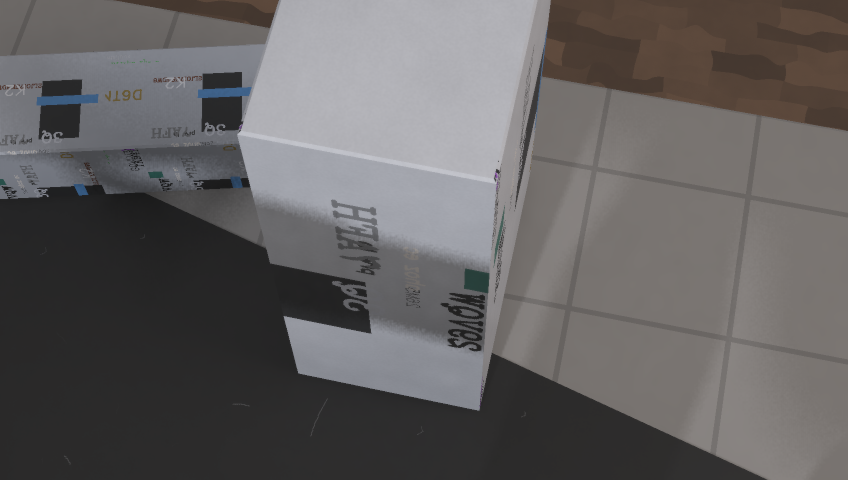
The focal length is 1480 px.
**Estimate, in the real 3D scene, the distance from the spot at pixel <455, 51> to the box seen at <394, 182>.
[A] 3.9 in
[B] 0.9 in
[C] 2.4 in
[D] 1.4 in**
D

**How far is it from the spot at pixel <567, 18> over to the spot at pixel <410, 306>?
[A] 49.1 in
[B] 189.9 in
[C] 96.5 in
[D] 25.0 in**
A

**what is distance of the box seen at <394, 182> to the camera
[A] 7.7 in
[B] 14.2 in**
B

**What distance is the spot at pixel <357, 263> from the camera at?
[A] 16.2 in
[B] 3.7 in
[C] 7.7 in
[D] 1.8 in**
A

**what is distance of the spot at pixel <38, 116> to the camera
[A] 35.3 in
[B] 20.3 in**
B

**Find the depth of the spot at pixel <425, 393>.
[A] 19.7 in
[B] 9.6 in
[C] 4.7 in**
A

